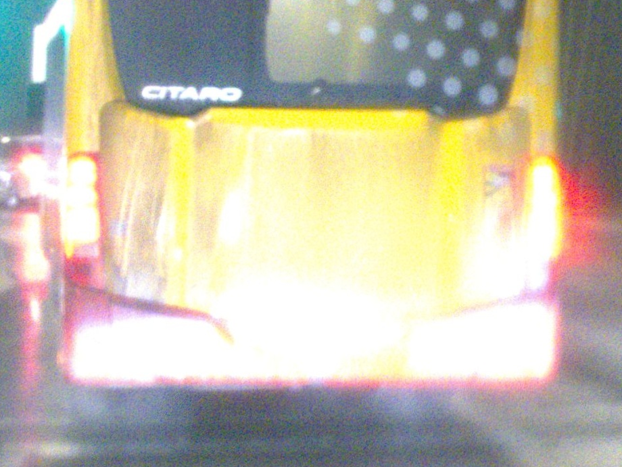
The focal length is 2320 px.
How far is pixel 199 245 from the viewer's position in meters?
11.0

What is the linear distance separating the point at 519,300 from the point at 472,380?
443mm

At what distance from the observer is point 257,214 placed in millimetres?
11023

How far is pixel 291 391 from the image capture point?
1109 centimetres

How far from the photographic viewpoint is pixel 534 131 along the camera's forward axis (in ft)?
36.6

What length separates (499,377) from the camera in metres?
11.2

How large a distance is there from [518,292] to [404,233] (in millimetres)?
627

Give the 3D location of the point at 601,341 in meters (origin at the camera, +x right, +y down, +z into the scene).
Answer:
(1.40, 0.52, 11.14)

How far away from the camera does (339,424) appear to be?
440 inches

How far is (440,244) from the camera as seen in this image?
1111cm

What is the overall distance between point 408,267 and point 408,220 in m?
0.23

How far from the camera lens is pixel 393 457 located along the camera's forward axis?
11.8 m

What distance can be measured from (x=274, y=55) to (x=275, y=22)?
0.15m

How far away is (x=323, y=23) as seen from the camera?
1100cm

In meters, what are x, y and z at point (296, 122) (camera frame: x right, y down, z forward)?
(-0.07, -0.52, 11.01)

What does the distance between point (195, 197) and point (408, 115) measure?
3.57ft

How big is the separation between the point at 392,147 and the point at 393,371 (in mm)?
1065

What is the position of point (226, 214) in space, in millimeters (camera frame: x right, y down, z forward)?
(-404, -89, 11025)
